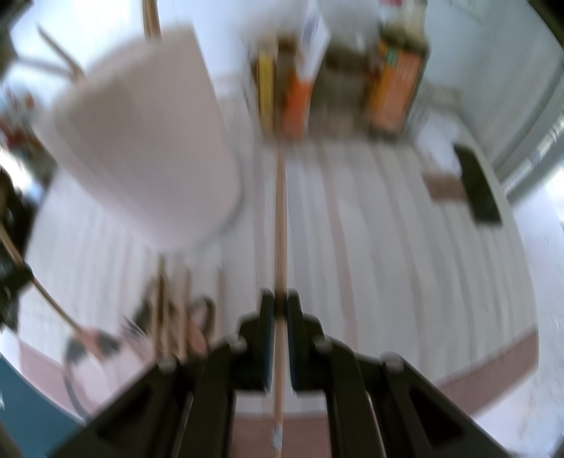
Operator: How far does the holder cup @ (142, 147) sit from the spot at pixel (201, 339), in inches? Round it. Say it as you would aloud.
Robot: Seven inches.
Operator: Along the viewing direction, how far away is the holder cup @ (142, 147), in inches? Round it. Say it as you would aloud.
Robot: Five inches.
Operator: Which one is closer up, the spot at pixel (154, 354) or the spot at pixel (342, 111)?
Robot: The spot at pixel (154, 354).
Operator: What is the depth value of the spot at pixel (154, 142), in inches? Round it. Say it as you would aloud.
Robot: Five inches.
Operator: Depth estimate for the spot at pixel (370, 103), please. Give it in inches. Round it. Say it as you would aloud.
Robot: Ten inches.
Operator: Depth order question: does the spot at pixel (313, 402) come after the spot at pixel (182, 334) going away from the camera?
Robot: No.
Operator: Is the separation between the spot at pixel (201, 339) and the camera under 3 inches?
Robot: No.
